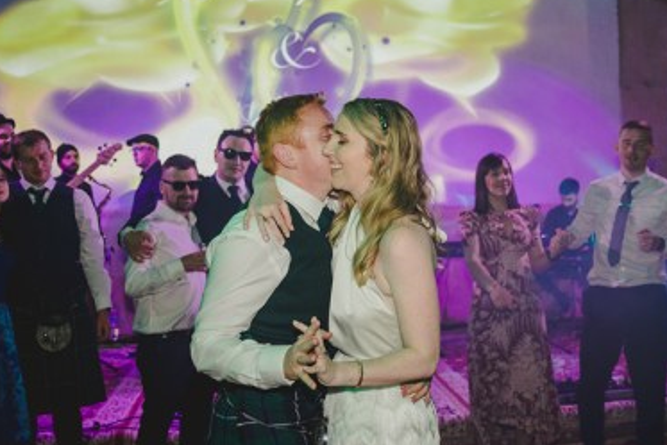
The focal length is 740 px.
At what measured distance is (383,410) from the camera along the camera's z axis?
6.02ft

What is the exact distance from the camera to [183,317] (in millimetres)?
3590

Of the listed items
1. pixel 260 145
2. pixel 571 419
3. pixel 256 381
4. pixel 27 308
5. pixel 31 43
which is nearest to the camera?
pixel 256 381

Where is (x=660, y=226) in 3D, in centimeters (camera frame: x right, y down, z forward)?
(171, 2, 392)

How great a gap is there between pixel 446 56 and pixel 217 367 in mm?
6608

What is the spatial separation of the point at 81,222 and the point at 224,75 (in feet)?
13.2

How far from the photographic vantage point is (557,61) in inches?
313

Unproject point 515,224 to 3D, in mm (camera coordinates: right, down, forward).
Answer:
(962, 9, 3941)

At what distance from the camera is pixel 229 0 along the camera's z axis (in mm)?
7432

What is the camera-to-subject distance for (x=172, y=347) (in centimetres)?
359

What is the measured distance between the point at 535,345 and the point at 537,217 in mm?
682

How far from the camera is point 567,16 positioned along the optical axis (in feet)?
26.2

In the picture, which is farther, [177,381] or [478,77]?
[478,77]

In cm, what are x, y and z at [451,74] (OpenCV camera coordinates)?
(123, -154, 775)

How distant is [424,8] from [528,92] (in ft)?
4.64

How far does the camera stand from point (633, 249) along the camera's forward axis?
12.7 ft

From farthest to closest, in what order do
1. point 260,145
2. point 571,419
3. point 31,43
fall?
point 31,43, point 571,419, point 260,145

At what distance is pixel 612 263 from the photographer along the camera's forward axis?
12.8 feet

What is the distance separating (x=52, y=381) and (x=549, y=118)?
19.6 ft

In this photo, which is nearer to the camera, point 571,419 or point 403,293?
point 403,293

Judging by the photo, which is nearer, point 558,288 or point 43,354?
point 43,354

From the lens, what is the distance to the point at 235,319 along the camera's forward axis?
5.39 ft

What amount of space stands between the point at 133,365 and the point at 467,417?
3036 millimetres
